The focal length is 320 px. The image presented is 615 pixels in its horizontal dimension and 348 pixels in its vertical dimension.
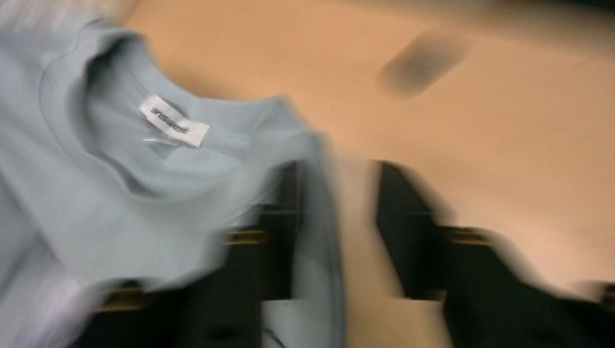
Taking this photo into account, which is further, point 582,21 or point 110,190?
point 582,21

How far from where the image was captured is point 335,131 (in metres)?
0.309

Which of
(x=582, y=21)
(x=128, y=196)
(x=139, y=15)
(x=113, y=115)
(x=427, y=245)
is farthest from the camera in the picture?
(x=139, y=15)

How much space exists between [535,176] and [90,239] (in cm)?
35.3

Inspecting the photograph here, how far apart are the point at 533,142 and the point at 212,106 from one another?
27.9 centimetres

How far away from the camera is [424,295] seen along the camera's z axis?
0.264 feet

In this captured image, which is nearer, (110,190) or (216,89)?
(110,190)

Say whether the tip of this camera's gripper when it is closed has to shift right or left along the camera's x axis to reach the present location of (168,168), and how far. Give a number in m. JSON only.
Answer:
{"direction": "left", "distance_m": 0.119}

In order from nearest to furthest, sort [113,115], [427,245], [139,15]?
[427,245] → [113,115] → [139,15]

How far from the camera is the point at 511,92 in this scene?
0.300 m

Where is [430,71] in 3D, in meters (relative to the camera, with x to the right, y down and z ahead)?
(0.129, -0.107, 0.326)

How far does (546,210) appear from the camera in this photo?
0.243 meters

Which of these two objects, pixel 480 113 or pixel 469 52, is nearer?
pixel 480 113

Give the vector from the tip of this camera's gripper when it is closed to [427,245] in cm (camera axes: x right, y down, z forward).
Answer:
(2.2, 1.0, -3.3)

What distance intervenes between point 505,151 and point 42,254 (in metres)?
0.394

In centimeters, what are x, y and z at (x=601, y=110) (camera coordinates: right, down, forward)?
(26.1, -5.7, 27.7)

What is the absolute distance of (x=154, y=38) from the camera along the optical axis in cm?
42.8

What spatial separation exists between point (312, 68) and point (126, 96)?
0.190 metres

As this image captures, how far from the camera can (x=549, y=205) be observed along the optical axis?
0.802 ft

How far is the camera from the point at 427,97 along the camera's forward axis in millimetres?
311

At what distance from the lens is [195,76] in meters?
0.379

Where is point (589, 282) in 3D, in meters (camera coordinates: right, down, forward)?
(0.196, 0.074, 0.216)

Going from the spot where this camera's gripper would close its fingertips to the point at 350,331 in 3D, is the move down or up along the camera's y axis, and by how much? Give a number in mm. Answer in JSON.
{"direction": "down", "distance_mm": 103}

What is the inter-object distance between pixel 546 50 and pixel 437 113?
138mm

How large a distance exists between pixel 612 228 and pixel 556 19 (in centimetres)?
23.5

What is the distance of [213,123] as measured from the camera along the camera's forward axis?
10.46 inches

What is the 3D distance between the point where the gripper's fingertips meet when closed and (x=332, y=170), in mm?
177
